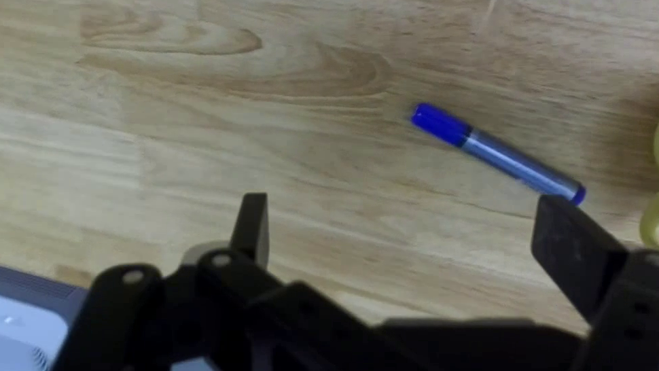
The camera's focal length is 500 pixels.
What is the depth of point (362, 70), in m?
0.351
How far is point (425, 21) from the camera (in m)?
0.330
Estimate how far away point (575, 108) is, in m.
0.332
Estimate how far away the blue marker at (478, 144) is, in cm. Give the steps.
Real size ≈ 12.8 cm
Opposite edges: (414, 110), (583, 199)
Apparent size = √((583 - 414)² + (199 - 110)²) = 191 px
Distance from the camera = focal length · real size / apparent size = 500 · 12.8 / 191 = 33.5 cm
